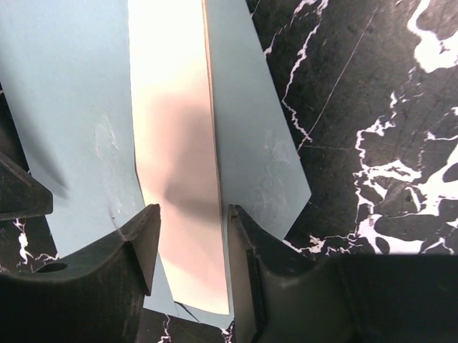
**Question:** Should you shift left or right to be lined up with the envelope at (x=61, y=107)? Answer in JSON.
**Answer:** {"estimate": "left"}

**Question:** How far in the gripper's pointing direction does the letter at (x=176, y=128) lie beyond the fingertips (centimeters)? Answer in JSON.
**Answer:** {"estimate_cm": 3.0}

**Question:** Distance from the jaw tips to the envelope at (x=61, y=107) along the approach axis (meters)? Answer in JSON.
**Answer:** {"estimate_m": 0.054}

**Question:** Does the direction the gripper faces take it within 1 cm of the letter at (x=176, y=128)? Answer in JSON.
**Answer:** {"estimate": false}

